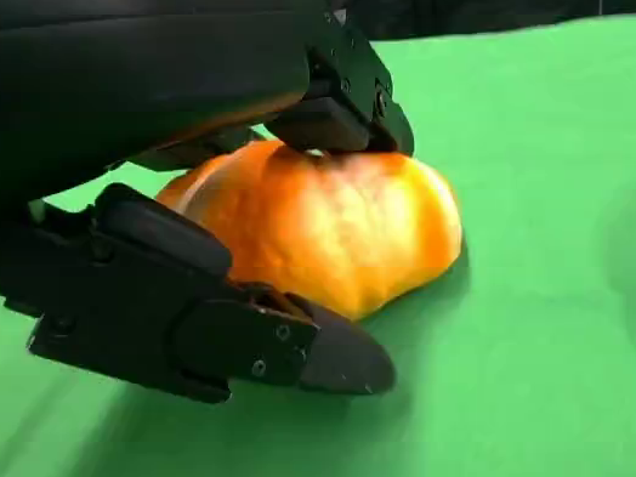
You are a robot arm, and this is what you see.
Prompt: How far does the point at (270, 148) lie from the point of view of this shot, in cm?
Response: Maybe 13.2 centimeters.

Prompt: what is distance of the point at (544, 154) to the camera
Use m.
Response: Estimated at 0.222 meters.

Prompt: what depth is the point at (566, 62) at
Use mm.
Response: Somewhere near 319 millimeters.

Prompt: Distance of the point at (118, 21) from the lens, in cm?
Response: Estimated at 6.2 centimeters.

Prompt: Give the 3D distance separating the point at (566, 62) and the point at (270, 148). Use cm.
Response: Estimated: 27.7 centimeters.

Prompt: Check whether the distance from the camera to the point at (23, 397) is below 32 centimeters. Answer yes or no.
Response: yes

